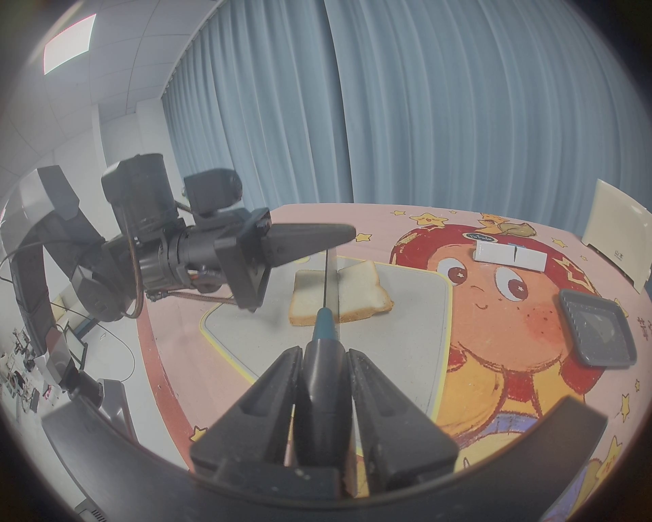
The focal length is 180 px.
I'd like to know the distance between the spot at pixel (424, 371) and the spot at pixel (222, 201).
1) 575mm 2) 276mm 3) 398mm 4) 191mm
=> 4
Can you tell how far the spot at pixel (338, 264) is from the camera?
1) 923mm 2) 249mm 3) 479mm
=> 2
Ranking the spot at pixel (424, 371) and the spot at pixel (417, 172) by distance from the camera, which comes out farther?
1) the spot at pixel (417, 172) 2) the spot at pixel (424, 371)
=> 1
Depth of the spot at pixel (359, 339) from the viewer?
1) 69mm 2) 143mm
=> 2
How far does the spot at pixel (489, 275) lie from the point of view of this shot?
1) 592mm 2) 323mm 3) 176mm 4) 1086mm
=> 3
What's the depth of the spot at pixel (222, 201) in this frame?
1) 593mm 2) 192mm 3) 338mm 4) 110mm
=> 4
